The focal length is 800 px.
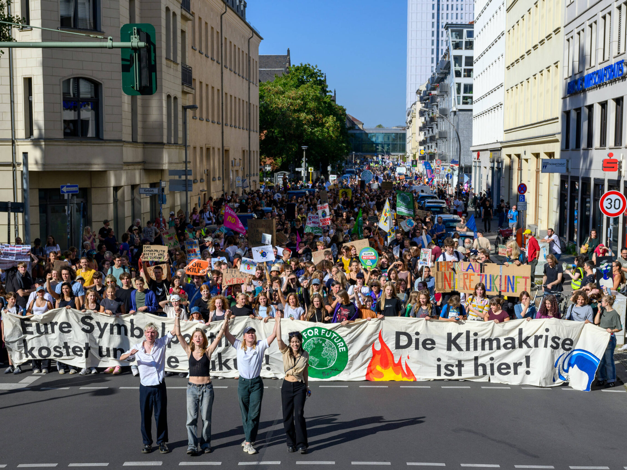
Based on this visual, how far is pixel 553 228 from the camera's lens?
36527 mm

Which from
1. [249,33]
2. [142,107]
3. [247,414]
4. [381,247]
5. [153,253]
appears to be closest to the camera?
[247,414]

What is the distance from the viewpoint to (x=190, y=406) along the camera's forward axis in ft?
30.4

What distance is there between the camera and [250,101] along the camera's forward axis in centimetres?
6736

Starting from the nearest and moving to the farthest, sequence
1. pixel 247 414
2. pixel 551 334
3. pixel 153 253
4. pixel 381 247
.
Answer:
pixel 247 414, pixel 551 334, pixel 153 253, pixel 381 247

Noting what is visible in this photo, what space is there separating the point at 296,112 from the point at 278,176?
6.17 meters

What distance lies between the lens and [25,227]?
21.4 m

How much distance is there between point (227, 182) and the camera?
56298 mm

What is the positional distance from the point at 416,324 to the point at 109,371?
5.20 m

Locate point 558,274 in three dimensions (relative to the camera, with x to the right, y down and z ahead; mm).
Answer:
(5127, 825, 16747)

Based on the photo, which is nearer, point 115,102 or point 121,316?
point 121,316

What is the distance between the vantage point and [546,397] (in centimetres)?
1195

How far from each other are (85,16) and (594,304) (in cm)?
1893

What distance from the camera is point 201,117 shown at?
149 feet

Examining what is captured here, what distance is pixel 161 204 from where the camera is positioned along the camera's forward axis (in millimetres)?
32173

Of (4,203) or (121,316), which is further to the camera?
(4,203)

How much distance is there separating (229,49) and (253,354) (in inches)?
1935

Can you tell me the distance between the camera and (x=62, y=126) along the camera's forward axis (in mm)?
24887

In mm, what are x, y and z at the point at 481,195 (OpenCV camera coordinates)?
(11191, -2662, 53277)

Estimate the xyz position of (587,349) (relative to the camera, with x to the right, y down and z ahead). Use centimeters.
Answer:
(428, 180, 1250)

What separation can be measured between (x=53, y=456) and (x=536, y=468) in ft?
17.7

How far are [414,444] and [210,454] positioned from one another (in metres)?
2.42
